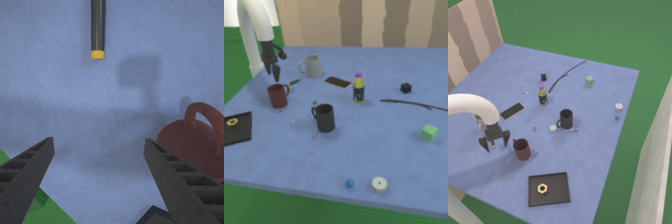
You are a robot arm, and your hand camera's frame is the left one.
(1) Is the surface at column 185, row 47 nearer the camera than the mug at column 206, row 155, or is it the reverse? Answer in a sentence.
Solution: Of the surface at column 185, row 47 and the mug at column 206, row 155, nearest the camera position is the mug at column 206, row 155.
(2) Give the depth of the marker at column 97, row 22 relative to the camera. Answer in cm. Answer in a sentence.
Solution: Relative to the camera, the marker at column 97, row 22 sits at a depth of 12.8 cm.
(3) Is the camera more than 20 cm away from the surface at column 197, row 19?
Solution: no
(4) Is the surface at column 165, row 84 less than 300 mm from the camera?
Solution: yes
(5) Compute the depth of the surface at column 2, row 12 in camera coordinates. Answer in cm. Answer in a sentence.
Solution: Along the camera's viewing axis, the surface at column 2, row 12 is 14.1 cm out.
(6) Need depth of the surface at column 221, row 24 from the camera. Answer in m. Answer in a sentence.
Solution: From the lens, the surface at column 221, row 24 is about 0.139 m away.
